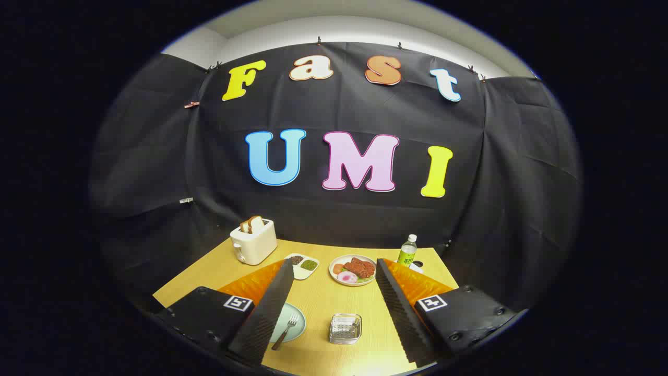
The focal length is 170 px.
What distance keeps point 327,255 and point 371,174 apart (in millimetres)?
487

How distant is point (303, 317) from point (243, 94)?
1165 mm

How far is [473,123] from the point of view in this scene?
644 millimetres

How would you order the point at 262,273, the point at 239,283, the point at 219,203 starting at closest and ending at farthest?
the point at 239,283
the point at 262,273
the point at 219,203

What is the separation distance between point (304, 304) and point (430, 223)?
30.12 inches

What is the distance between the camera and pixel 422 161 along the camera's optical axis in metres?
0.736

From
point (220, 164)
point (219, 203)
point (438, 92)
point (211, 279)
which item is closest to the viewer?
point (211, 279)

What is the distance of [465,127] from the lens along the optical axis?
659 millimetres

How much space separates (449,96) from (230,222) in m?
1.551

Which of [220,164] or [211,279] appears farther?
[220,164]

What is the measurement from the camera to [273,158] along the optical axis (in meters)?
0.774

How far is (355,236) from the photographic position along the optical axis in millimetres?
873

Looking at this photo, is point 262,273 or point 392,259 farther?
point 392,259

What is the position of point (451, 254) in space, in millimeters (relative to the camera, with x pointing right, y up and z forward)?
(743, -449, 879)

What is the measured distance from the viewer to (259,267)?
0.629 metres

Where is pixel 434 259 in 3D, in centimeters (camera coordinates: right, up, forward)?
(47.1, -36.0, 68.5)

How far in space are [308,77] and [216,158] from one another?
722 mm

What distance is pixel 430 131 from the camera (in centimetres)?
68.7

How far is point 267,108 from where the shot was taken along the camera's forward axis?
27.43 inches

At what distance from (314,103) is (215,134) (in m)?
0.619

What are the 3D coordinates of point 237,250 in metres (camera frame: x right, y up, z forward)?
(-0.435, -0.275, 0.611)

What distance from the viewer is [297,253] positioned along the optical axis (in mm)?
788

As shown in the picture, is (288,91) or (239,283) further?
(288,91)
